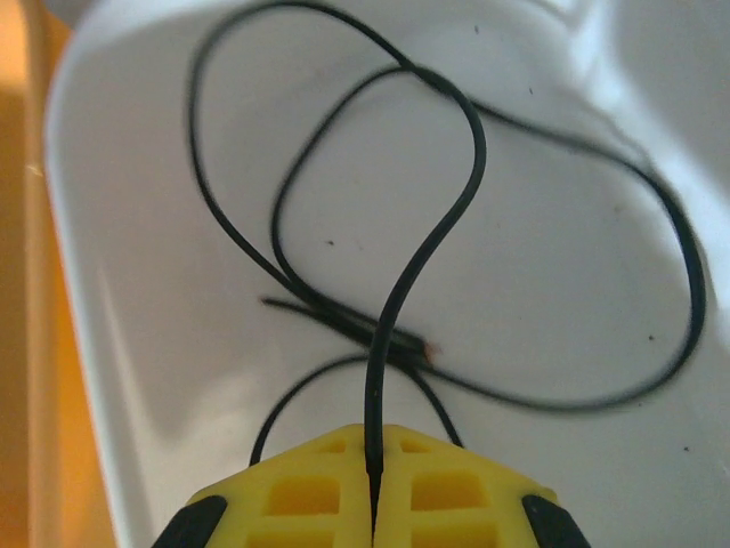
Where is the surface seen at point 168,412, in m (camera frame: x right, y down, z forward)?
(-0.056, 0.038, 0.128)

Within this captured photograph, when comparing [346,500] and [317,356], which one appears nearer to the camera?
[346,500]

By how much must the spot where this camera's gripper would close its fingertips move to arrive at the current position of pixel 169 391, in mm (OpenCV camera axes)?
(-58, -2, 38)

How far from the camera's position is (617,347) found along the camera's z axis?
0.137 m

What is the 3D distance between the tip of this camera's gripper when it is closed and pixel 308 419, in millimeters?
75

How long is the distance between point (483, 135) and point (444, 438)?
0.343 ft

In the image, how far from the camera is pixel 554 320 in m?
0.143

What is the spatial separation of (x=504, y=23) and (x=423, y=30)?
2.8 centimetres

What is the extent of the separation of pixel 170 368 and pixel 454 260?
97mm

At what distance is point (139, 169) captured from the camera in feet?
0.482

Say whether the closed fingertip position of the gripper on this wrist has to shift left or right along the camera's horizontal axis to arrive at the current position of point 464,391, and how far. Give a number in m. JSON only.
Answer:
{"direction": "right", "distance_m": 0.032}

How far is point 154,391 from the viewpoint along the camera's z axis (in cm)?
12.7

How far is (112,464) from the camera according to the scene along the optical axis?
0.111 metres

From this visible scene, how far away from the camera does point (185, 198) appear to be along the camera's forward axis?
0.160m

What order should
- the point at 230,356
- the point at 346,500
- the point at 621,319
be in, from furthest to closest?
the point at 230,356 > the point at 621,319 > the point at 346,500

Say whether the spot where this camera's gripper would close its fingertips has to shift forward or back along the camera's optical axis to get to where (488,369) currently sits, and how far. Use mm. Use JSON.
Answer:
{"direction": "forward", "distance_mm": 54}

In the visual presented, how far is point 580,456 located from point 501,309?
0.165 ft

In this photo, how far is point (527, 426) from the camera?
0.466 ft

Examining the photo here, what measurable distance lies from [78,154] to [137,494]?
3.84 inches

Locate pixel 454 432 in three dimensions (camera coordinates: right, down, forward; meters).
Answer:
(0.029, 0.050, 0.148)

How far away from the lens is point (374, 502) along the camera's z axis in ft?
0.225

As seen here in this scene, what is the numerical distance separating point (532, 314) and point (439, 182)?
0.181ft

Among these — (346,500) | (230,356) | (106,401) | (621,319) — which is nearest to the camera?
(346,500)

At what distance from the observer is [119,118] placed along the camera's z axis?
0.142m

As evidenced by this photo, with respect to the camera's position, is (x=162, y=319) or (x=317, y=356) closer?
(x=162, y=319)

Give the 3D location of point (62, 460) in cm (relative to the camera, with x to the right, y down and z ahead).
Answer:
(-8.5, 5.1, 12.4)

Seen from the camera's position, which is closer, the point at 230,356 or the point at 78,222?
the point at 78,222
